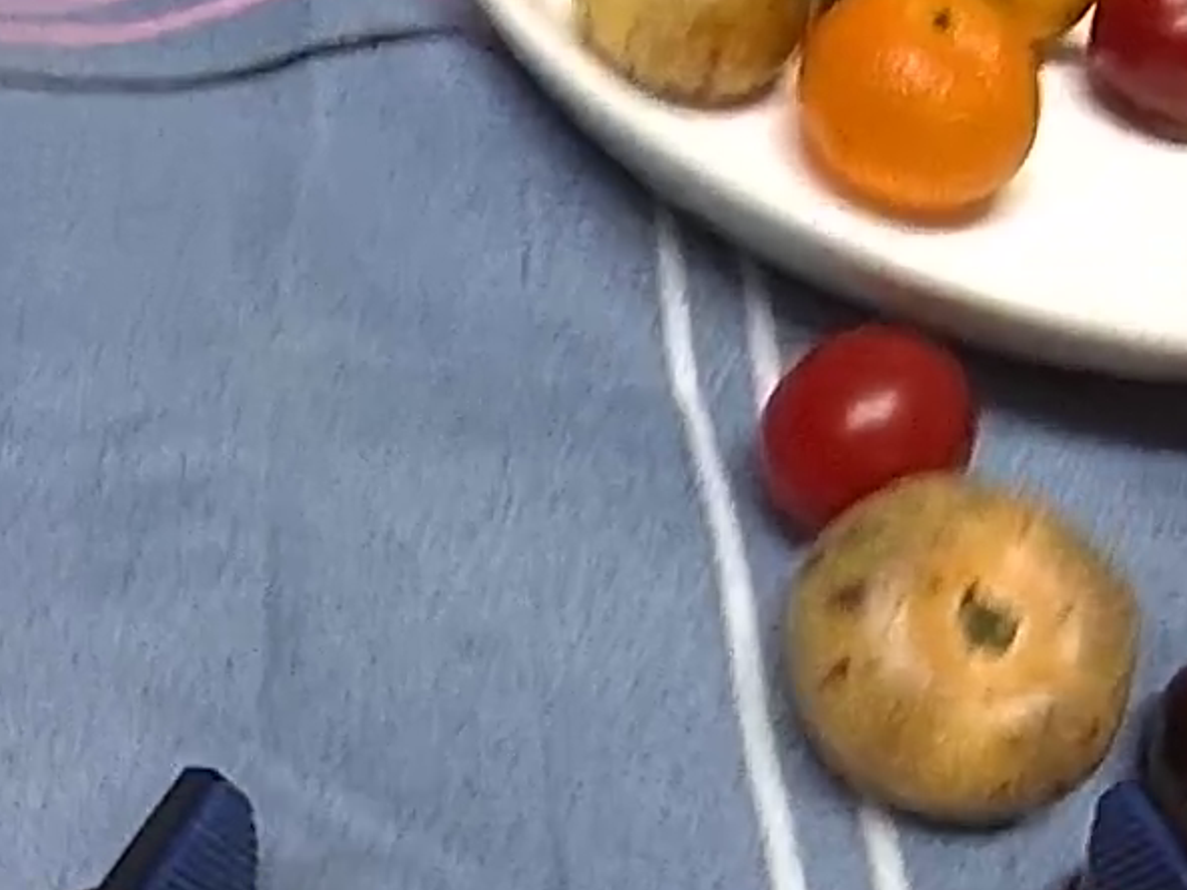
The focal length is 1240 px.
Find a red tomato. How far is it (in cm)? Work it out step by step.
Location: (873, 411)
Edge pixels: (761, 462), (962, 373)
Size in pixels = √((962 − 761)² + (462 − 373)²) = 220 px
Physical size ≈ 3.1 cm
Distance from the camera = focal length × physical size / size in pixels = 1240 × 3.1 / 220 = 17.5 cm
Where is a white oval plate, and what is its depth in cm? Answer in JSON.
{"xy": [1141, 257], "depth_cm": 22.6}
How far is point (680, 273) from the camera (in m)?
0.207
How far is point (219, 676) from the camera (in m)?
0.154
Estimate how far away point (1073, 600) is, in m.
0.147
